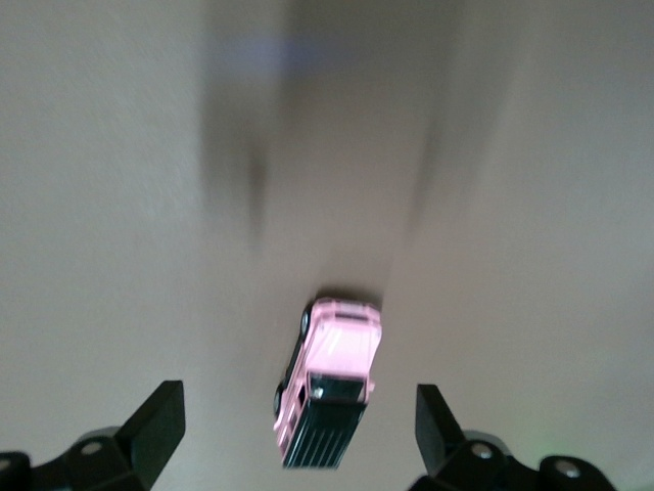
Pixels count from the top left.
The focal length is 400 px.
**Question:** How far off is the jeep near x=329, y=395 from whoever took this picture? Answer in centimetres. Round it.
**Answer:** 26

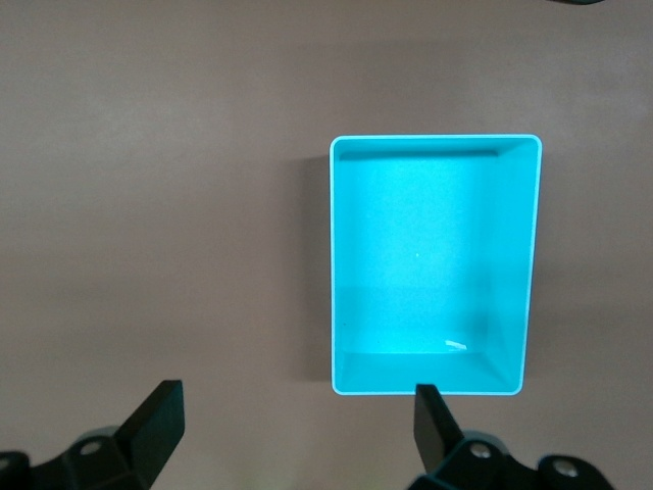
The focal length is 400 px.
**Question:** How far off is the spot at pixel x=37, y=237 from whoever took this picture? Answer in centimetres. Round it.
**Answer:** 58

